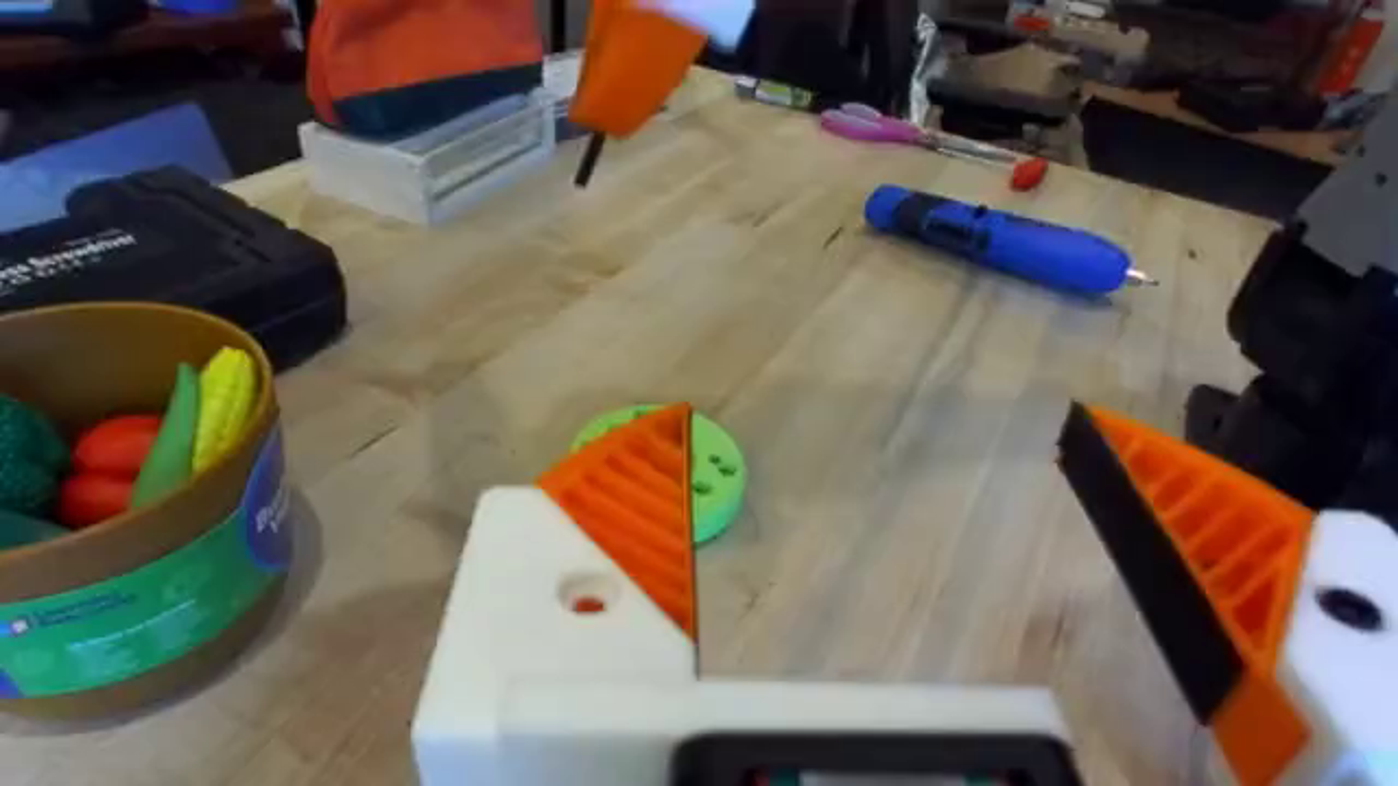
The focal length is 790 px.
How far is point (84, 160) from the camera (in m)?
1.28
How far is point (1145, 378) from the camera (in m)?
0.53
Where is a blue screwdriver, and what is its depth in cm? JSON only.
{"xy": [1056, 254], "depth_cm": 59.7}
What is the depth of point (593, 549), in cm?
13.7
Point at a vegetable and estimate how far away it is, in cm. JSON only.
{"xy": [167, 468], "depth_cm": 26.9}
